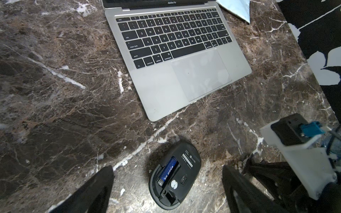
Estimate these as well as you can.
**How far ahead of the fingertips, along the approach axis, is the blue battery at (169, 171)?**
2.1 inches.

